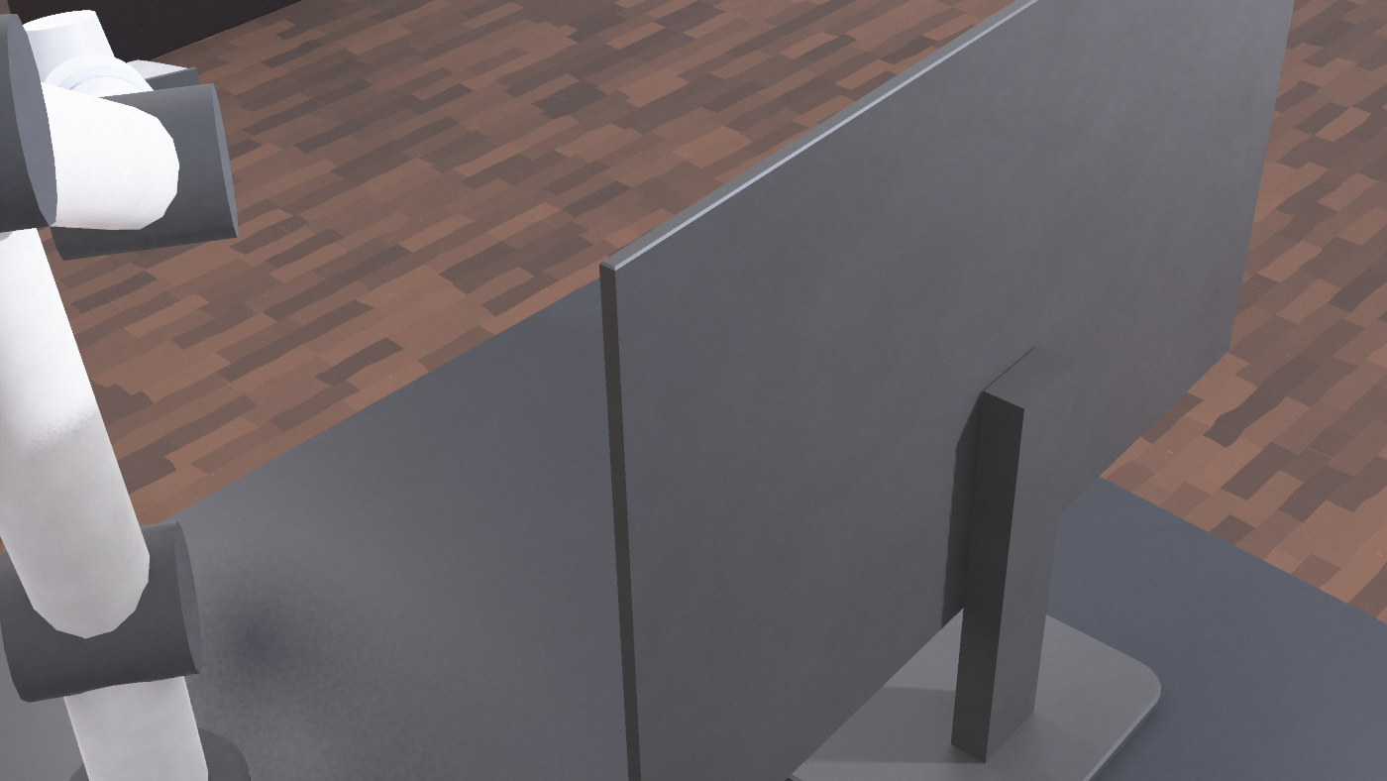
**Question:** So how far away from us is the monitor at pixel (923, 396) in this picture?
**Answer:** Roughly 93.6 cm.

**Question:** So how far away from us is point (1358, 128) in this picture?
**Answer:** Roughly 301.7 cm.

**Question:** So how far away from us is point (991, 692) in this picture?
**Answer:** Roughly 109.9 cm.

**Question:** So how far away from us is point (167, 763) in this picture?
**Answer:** Roughly 105.1 cm.

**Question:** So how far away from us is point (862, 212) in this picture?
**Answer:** Roughly 81.8 cm.

